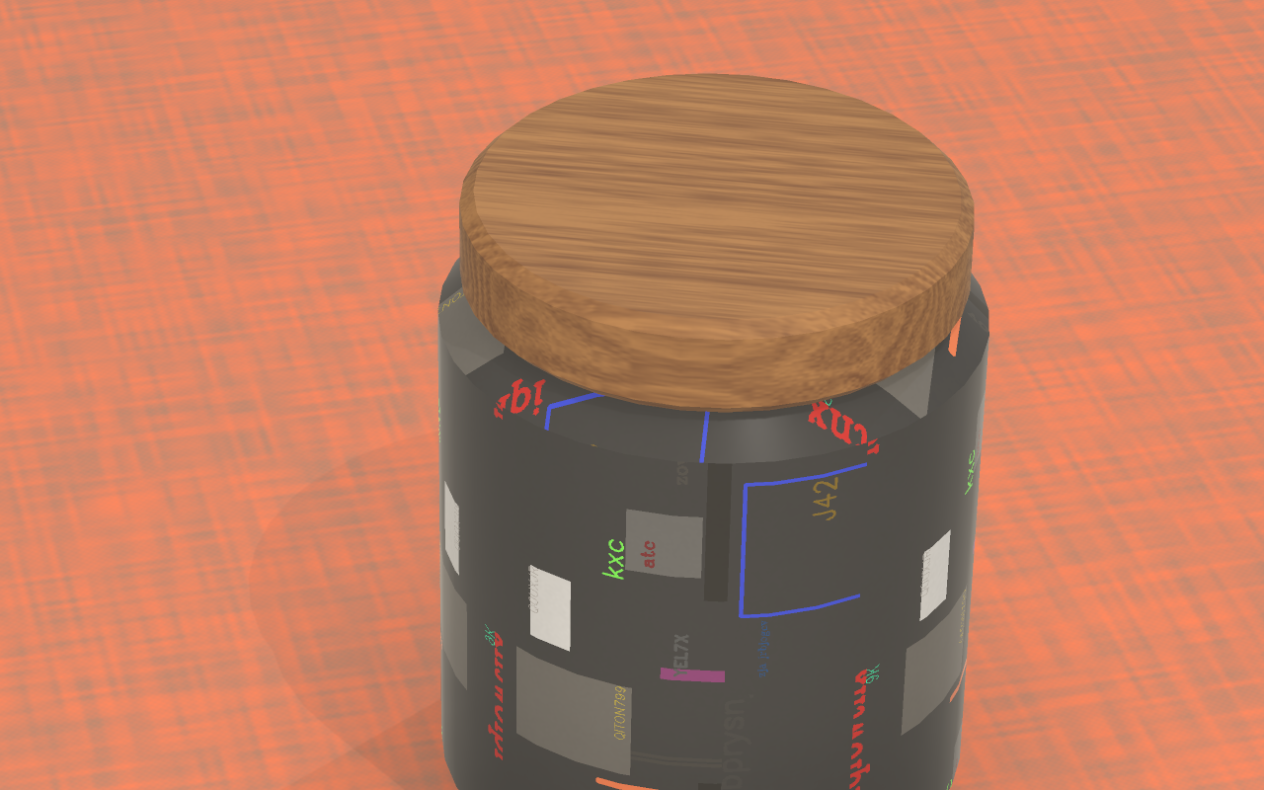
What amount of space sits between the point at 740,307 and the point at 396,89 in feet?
0.890

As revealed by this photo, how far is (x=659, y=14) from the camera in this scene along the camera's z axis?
35.31 inches

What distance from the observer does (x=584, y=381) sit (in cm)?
61.5

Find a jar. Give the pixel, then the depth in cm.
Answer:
(709, 445), 61.3 cm

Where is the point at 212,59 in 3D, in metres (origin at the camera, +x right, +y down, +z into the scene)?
(-0.082, -0.066, 0.878)

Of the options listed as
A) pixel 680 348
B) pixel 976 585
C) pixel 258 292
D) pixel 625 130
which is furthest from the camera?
pixel 258 292

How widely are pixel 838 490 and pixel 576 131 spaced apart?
0.070 meters

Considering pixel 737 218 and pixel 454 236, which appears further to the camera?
pixel 454 236

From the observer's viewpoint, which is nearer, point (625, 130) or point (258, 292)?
point (625, 130)

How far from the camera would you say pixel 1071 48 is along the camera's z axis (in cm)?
88.7

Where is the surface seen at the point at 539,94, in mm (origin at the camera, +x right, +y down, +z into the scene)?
(-18, -58, 868)

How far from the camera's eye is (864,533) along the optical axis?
62.6 centimetres

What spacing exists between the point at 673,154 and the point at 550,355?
0.043 metres

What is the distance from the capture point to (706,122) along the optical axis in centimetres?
65.2

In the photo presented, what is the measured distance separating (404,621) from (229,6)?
0.214 metres

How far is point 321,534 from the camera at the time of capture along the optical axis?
0.741 meters

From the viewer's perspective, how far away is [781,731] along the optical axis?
0.639 m

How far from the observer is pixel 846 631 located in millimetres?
634
